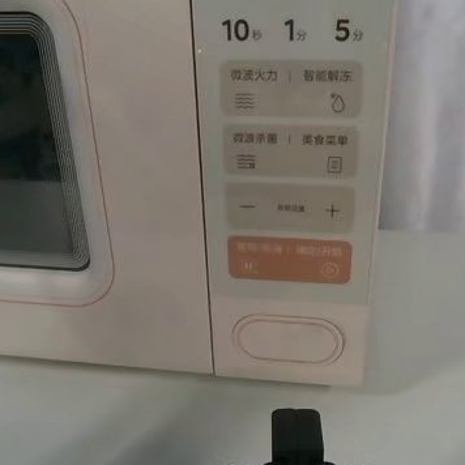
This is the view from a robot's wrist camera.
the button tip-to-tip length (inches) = 2
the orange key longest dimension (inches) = 2
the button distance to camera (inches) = 10
